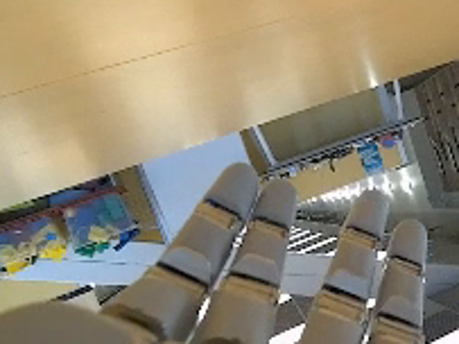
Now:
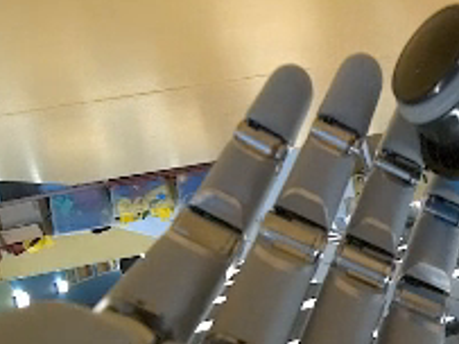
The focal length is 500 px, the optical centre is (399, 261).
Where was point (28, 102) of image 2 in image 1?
out of view
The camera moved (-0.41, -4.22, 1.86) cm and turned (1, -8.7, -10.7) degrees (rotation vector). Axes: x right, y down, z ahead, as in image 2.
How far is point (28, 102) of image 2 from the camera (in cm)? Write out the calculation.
In image 1: out of view, so can't triangulate
Estimated depth ≈ 53.4 cm
